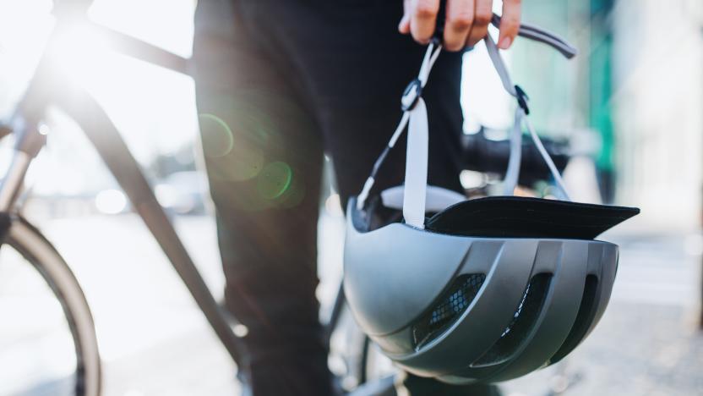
Prompt: how wide the helmet vent at pixel x=519, y=321 is? Give it in inches. Answer in a sentence.
Response: The helmet vent at pixel x=519, y=321 is roughly 0.8in across.

Prompt: How far apart are the helmet vent at pixel x=519, y=321 and the bicycle helmet at pixel x=476, y=261 in real space, point to point? Give it in inches. Answer in a sentence.
Response: As the crow flies, the helmet vent at pixel x=519, y=321 to the bicycle helmet at pixel x=476, y=261 is 3.7in.

Prompt: From this vantage point, how far off is the helmet vent at pixel x=519, y=321? Give it in inches. Answer in a sentence.
Response: The camera's distance to the helmet vent at pixel x=519, y=321 comes out to 26.9in.

Prompt: Estimate the distance from the camera to the bicycle helmet at pixel x=476, y=261. Give it in inches. Answer in a sentence.
Response: From where the picture was taken, the bicycle helmet at pixel x=476, y=261 is about 25.1in away.

